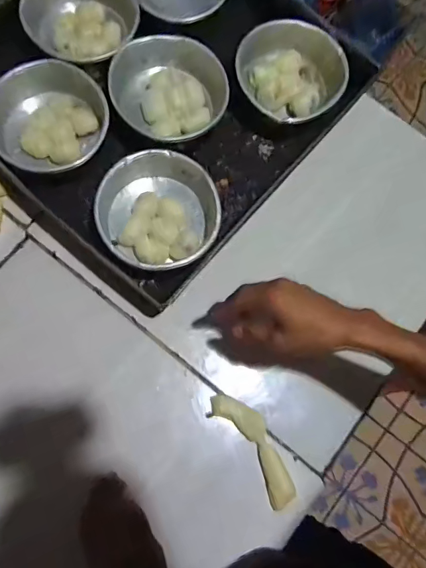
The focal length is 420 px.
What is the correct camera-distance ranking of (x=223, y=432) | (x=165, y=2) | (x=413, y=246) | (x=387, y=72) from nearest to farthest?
(x=223, y=432) < (x=165, y=2) < (x=413, y=246) < (x=387, y=72)

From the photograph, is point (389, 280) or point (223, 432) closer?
point (223, 432)

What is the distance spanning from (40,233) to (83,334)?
14.7 cm

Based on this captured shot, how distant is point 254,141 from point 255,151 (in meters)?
0.016

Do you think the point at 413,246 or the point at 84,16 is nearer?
the point at 84,16

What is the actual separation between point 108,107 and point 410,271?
560mm

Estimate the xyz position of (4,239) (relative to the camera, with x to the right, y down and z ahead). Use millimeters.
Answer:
(-277, -58, 539)

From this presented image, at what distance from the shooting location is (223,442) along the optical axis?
1.708 ft

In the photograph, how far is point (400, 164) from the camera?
72.4 centimetres

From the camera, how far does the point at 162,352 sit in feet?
1.768

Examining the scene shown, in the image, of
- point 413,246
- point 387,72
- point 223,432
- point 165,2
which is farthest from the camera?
point 387,72

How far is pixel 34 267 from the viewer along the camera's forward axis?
537 millimetres

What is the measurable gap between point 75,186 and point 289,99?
331 mm

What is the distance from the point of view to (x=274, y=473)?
495mm

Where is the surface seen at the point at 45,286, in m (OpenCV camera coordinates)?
(-0.223, 0.005, 0.538)

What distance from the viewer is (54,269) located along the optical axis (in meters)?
0.543

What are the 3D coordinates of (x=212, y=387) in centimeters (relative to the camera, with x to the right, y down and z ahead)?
(-0.2, 13.4, 53.1)

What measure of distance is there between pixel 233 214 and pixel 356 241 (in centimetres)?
30.2

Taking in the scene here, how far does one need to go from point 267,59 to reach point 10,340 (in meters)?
0.556

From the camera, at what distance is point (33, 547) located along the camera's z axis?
47.3 centimetres

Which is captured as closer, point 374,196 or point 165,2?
point 165,2

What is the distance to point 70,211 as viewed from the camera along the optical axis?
55.8 centimetres

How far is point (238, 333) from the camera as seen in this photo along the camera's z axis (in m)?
0.456
